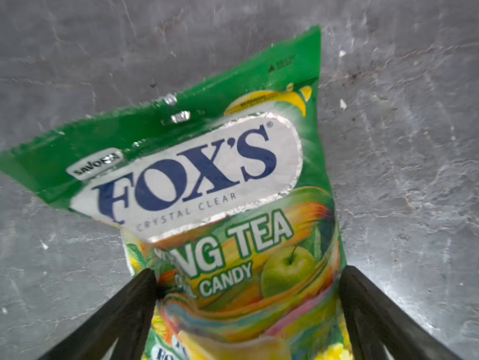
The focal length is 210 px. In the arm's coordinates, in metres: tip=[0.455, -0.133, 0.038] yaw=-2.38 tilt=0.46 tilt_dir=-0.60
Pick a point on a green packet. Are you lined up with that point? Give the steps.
Green packet: pixel (255, 278)
Where the gripper would land: (246, 283)
Gap right in the image: about 0.005 m
Gap up in the image: about 0.013 m
Image right, in the arm's axes = (cos(yaw), sin(yaw)) = (cos(-2.38), sin(-2.38)) = (-0.724, -0.690)
Image up, in the arm's axes = (-sin(yaw), cos(yaw)) = (0.690, -0.724)
Move = gap right * image right + gap up * image up = 0.005 * (-0.724, -0.690) + 0.013 * (0.690, -0.724) = (0.005, -0.013) m
New position = tip + move = (0.455, -0.133) + (0.005, -0.013) = (0.460, -0.146) m
Length of the move = sqrt(0.005^2 + (-0.013)^2) = 0.014 m
Lined up (within 0.02 m)? 0.014 < 0.02, so yes
